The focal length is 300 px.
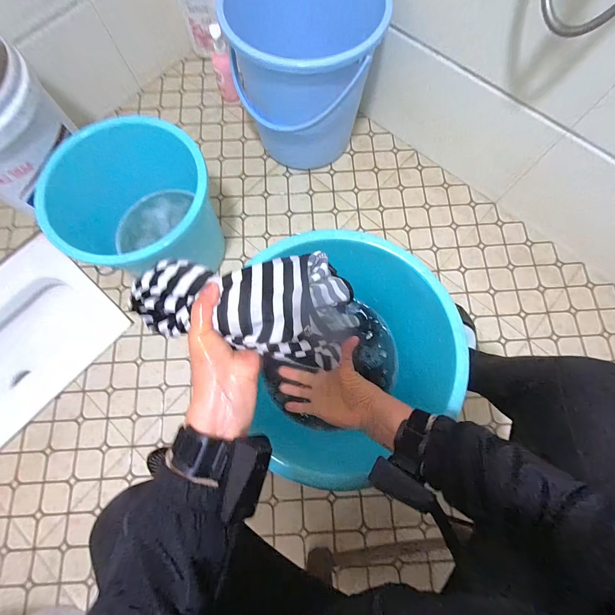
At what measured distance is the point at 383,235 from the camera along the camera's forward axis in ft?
2.960

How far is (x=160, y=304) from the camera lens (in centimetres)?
32.9

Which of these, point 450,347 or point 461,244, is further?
point 461,244

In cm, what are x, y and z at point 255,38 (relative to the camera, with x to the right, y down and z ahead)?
(-12.3, -63.6, 70.7)

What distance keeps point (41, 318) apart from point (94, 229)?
457 mm

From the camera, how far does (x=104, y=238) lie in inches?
30.21

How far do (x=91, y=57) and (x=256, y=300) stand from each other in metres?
1.159

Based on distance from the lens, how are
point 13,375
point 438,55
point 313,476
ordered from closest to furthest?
point 313,476
point 438,55
point 13,375

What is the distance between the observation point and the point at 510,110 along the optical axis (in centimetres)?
69.3

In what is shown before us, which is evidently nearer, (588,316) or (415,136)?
(588,316)

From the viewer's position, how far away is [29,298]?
0.918 meters

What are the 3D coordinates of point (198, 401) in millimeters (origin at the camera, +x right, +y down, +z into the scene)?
(-106, 92, 290)

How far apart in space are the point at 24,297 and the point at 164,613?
1048 mm

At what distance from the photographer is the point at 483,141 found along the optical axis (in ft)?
2.666

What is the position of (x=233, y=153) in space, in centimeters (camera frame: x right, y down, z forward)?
(-24.8, -51.2, 99.6)

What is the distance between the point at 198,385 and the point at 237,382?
0.038 meters

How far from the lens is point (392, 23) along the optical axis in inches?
28.56

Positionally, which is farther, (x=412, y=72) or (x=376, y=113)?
(x=376, y=113)

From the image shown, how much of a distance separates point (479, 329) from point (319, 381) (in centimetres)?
59.8

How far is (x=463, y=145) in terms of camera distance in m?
0.865

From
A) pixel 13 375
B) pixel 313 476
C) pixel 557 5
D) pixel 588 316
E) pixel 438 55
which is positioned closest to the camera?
pixel 313 476

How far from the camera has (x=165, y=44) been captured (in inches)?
40.72

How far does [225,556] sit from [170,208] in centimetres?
79.0
